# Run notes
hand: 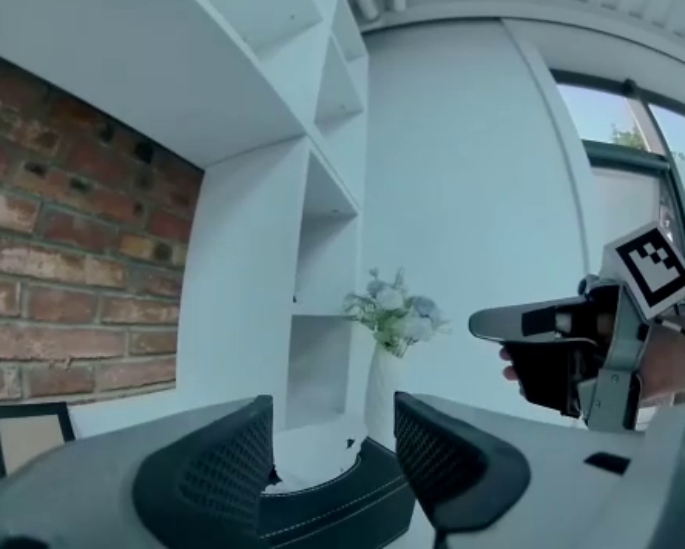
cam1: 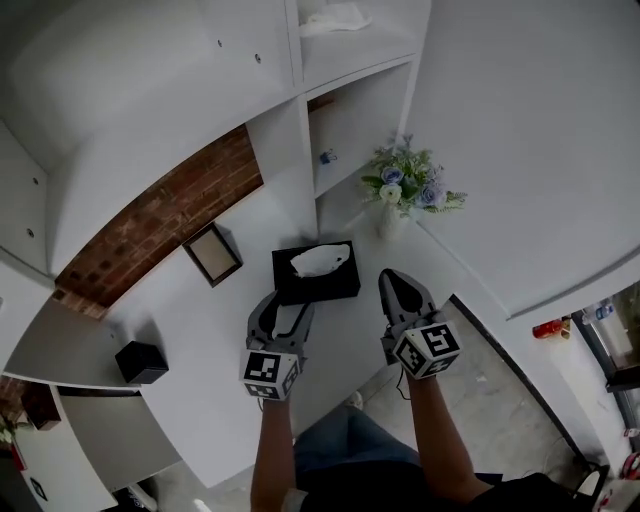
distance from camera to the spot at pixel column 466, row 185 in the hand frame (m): 0.711
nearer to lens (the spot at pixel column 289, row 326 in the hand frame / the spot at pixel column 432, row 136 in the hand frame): spot at pixel column 289, row 326 in the hand frame
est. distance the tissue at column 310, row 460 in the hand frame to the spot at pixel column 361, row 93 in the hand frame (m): 0.867
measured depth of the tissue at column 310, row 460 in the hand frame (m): 0.183
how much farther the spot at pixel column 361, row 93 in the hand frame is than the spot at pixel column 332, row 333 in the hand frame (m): 0.110
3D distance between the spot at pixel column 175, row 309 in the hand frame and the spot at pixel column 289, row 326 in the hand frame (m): 0.298
